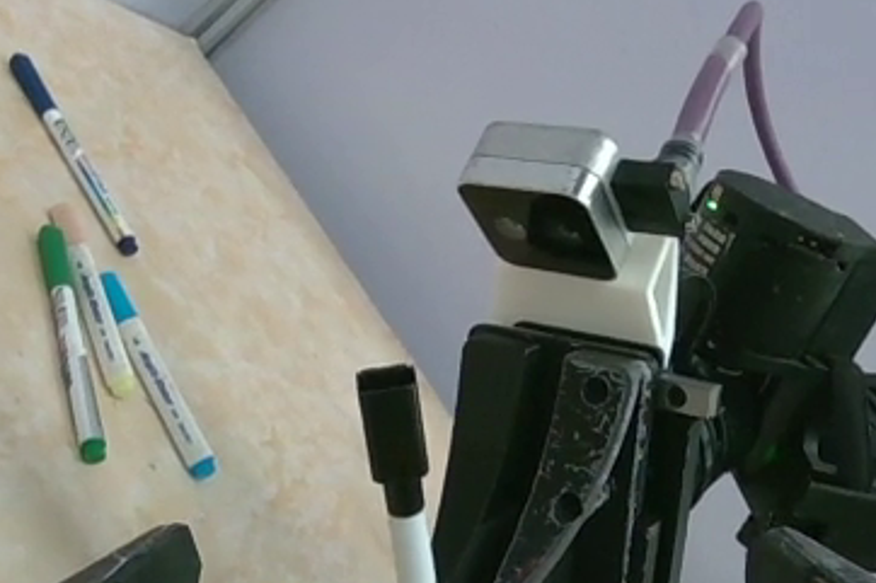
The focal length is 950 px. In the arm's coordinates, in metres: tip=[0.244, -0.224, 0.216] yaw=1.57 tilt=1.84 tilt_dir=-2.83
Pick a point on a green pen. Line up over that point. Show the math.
Green pen: at (54, 245)
Where the gripper would land: below the picture
Offset right in the picture ≈ -0.111 m
Offset up in the picture ≈ 0.329 m
Picture right, in the arm's axes = (cos(yaw), sin(yaw)) = (cos(1.57), sin(1.57)) = (0.001, 1.000)
Picture up, in the arm's axes = (-sin(yaw), cos(yaw)) = (-1.000, 0.001)
Move = offset right * picture right + offset up * picture up = -0.111 * (0.001, 1.000) + 0.329 * (-1.000, 0.001) = (-0.329, -0.111) m
Target = tip + move = (0.244, -0.224) + (-0.329, -0.111) = (-0.085, -0.335) m
Distance to move = sqrt((-0.329)^2 + (-0.111)^2) = 0.347 m
Lined up before moving (within 0.02 m)? 0.347 >= 0.02, so no
